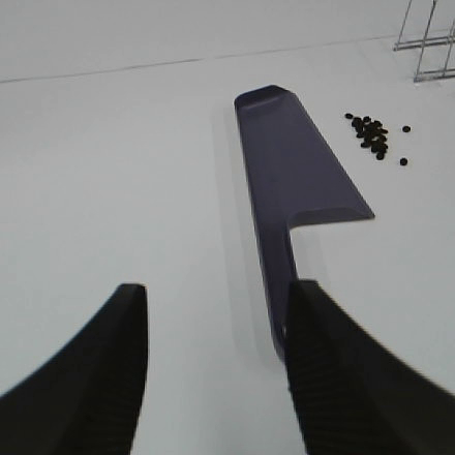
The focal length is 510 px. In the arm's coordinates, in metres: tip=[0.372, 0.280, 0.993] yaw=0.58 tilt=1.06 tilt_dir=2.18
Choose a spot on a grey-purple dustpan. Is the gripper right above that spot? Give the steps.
Grey-purple dustpan: pixel (293, 160)
Where the gripper would land: below the image
Offset right in the image ≈ 0.062 m
Offset up in the image ≈ 0.233 m
Image right, in the arm's axes = (cos(yaw), sin(yaw)) = (cos(0.58), sin(0.58)) = (0.836, 0.548)
Image up, in the arm's axes = (-sin(yaw), cos(yaw)) = (-0.548, 0.836)
Move = offset right * image right + offset up * image up = 0.062 * (0.836, 0.548) + 0.233 * (-0.548, 0.836) = (-0.076, 0.229) m
Goal = tip + move = (0.372, 0.280) + (-0.076, 0.229) = (0.296, 0.509) m
Length of the move = sqrt((-0.076)^2 + 0.229^2) = 0.241 m
Lined up (within 0.02 m)? 0.241 >= 0.02, so no
